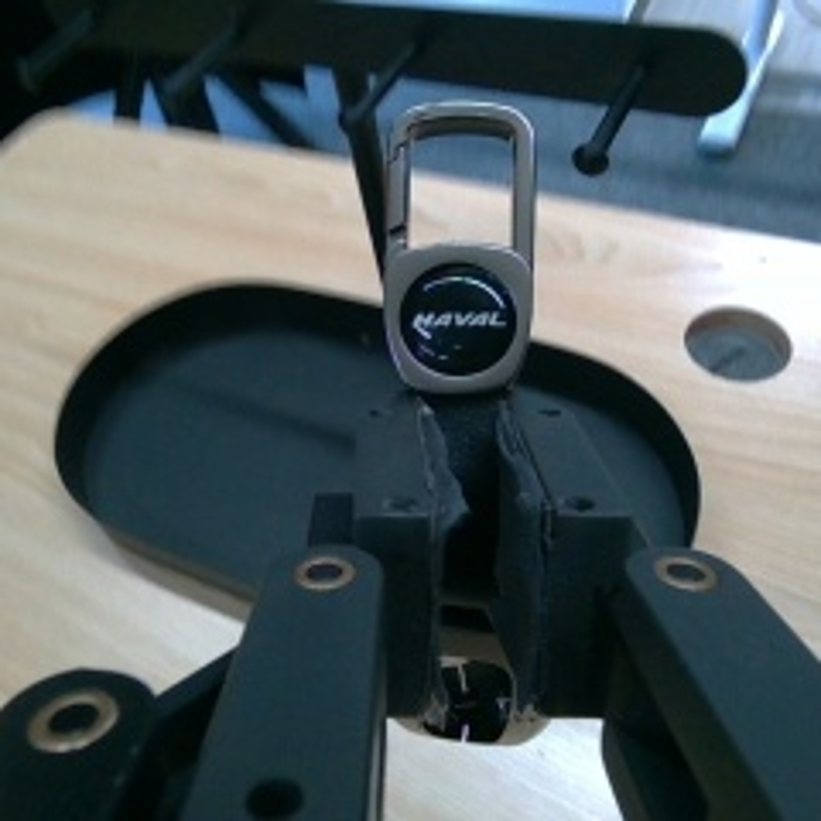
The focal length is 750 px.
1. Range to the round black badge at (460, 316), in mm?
Close to 107 millimeters.
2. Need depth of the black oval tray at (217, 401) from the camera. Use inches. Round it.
15 inches or so.
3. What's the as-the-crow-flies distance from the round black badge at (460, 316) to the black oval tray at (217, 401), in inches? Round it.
12 inches or so.
